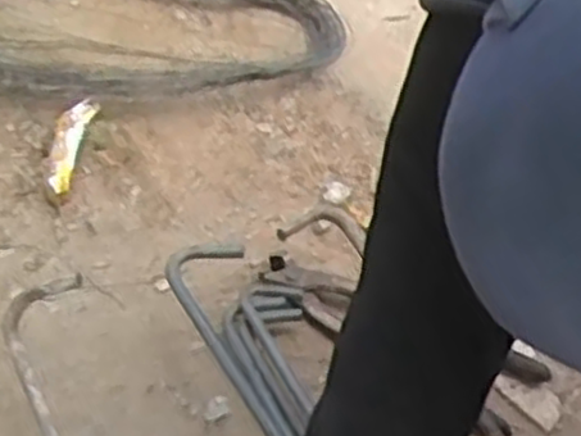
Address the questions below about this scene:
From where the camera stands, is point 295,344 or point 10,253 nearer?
point 295,344

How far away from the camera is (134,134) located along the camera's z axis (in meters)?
0.834

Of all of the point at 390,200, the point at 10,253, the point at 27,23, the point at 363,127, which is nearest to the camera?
the point at 390,200

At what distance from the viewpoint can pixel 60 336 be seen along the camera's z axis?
645mm

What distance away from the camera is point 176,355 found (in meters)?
0.628

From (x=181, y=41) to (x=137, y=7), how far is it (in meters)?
0.078

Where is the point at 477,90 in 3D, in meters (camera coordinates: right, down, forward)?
(0.050, -0.034, 0.247)

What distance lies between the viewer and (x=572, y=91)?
0.660 ft

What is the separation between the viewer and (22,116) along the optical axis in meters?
0.814

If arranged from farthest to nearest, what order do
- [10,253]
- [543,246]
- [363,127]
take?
[363,127]
[10,253]
[543,246]

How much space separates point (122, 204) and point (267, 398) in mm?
244

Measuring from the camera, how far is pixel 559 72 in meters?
0.206

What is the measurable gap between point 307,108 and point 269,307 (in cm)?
26.5

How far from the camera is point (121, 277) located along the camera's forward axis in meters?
0.684

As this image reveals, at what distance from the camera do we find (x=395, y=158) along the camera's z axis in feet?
1.211

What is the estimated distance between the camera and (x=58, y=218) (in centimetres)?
73.2

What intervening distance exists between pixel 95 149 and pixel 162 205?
8.6 centimetres

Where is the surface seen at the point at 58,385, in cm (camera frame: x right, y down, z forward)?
(-15.3, 11.1, 61.9)

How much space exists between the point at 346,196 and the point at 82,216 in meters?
0.211

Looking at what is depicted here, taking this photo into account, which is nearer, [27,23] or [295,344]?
[295,344]

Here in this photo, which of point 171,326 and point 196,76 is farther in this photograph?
point 196,76

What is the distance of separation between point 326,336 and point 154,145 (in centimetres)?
27.6

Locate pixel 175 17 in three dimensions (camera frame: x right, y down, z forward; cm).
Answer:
(-11.7, -20.3, 95.1)
